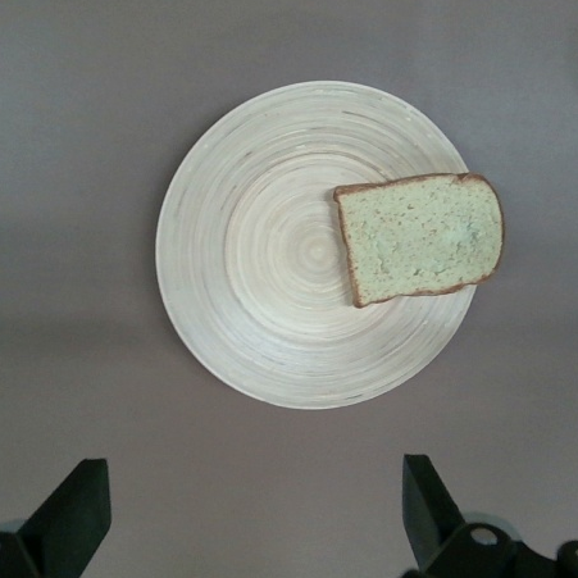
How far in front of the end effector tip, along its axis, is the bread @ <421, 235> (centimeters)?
29.6
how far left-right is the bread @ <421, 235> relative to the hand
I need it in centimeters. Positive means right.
12.9
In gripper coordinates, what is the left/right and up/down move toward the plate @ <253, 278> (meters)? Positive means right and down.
-0.025, -0.035
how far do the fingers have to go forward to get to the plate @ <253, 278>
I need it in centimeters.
31.5
